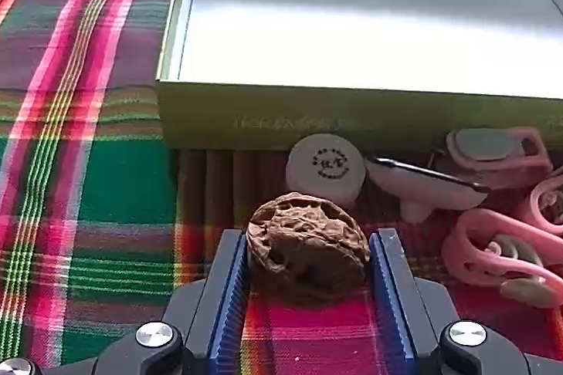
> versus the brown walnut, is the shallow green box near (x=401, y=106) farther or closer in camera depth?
Farther
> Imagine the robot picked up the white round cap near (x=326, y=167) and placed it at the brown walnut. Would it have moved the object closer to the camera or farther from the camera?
Closer
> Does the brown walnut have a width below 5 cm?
Yes
